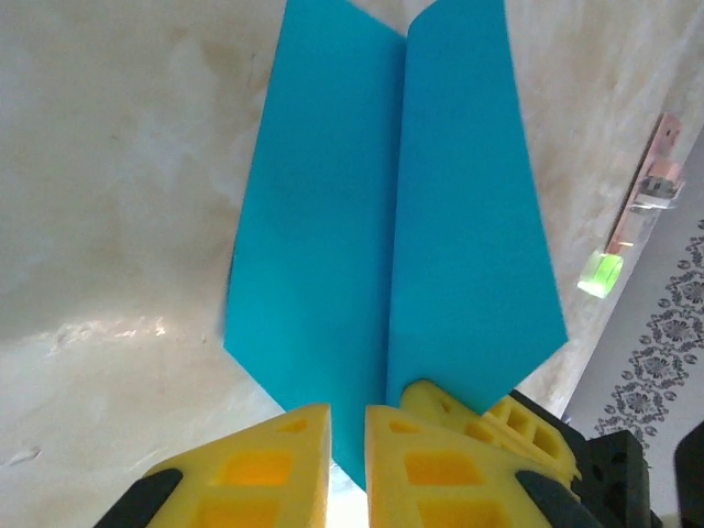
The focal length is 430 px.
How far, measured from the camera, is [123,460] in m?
0.12

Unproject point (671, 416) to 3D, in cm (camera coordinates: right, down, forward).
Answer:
(46.0, 20.9, 60.3)

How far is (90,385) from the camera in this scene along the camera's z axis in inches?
4.15

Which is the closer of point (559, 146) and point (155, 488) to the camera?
point (155, 488)

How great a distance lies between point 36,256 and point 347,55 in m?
0.09

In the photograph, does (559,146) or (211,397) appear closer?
(211,397)

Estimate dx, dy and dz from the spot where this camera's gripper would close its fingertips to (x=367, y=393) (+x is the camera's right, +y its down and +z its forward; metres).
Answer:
(0.009, 0.018, 0.085)

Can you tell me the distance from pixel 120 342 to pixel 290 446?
59 mm

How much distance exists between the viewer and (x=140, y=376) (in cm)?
11.4

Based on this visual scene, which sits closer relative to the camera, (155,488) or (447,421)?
(155,488)

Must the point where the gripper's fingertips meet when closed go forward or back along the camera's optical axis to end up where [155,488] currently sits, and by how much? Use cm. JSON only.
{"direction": "back", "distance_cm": 3.4}

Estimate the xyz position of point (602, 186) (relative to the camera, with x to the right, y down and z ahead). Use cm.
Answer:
(20.2, -6.4, 33.7)

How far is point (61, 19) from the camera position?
7.5 cm

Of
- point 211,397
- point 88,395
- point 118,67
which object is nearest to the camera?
point 118,67

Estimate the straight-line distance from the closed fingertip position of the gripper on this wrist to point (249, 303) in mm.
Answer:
52

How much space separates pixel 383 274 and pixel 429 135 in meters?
0.05

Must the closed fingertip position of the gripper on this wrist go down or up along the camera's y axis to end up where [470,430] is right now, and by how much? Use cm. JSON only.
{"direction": "down", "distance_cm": 2.5}

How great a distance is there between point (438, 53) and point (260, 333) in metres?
0.10

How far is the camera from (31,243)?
85mm

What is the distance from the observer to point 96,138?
0.09 m

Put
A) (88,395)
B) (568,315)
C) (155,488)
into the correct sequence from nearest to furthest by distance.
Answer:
(155,488) < (88,395) < (568,315)

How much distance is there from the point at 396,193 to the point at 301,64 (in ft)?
0.19

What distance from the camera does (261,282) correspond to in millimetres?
130

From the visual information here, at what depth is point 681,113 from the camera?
42.8 cm

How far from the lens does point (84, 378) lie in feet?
0.34

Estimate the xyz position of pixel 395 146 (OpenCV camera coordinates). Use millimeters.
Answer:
(17, -41, 147)
